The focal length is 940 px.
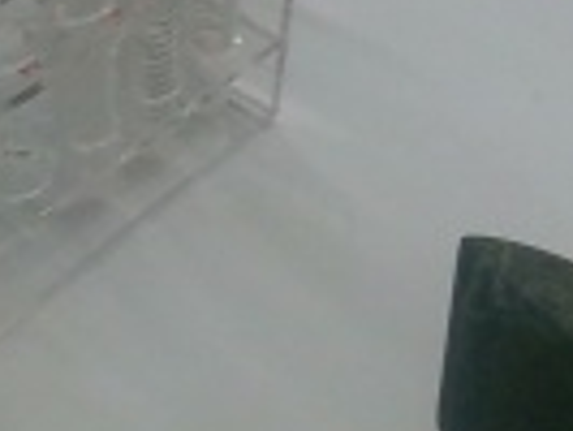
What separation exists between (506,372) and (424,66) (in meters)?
0.234

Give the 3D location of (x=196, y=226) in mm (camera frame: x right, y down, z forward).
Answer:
(-26, 3, 263)

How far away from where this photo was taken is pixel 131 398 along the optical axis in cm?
22.2

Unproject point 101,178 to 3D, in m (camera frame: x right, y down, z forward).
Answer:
(-0.048, -0.009, 0.240)

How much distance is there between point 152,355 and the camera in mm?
232

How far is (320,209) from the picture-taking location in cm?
27.2

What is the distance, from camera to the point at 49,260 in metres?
0.245

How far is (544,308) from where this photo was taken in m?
0.091

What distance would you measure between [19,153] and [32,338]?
2.01 inches

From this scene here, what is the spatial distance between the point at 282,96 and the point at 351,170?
0.037 metres

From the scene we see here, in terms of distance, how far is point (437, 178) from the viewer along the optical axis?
28.4cm

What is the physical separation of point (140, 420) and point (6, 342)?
0.135 ft

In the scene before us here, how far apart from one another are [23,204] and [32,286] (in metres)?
0.030

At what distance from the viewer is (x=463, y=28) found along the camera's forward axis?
1.099 feet

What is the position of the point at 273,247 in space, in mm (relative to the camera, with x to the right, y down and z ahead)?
(-4, 9, 260)

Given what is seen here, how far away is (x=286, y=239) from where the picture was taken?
0.263 m

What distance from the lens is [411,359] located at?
239 mm
